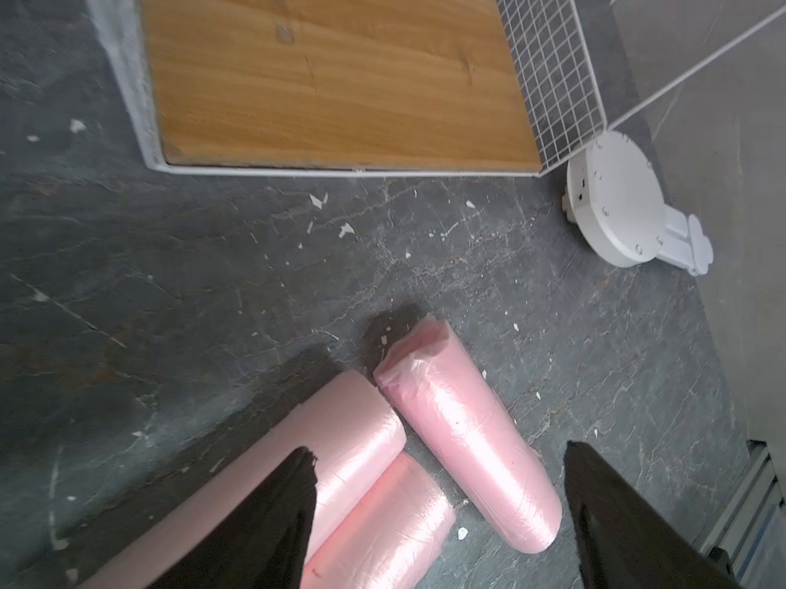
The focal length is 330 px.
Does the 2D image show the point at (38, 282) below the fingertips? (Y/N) N.
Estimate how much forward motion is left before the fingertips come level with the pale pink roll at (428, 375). Something like 0.079 m.
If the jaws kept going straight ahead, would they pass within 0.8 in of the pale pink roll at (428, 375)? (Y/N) N
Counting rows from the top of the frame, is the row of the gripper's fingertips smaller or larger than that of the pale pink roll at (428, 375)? The row number is larger for the gripper's fingertips.
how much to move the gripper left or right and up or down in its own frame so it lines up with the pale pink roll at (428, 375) Shift 0.007 m left and 0.038 m down.
